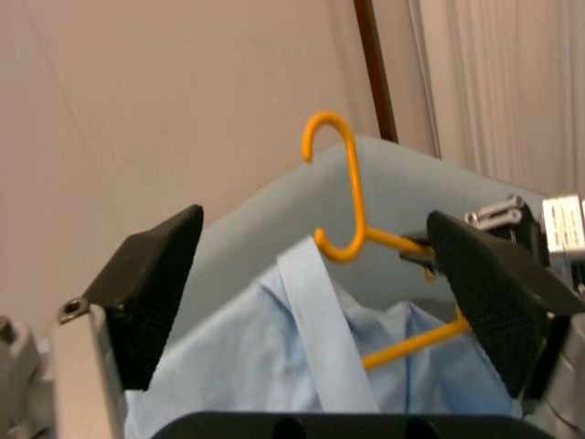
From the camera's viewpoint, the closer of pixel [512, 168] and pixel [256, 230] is pixel [256, 230].
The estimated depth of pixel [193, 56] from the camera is 25.2 inches.
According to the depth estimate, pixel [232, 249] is 25.6 inches from the camera.
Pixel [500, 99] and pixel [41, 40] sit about 49.6 inches from each other.
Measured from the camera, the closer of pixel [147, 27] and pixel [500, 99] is pixel [147, 27].
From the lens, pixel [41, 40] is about 20.0 inches away.
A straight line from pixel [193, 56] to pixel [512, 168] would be 44.0 inches long.
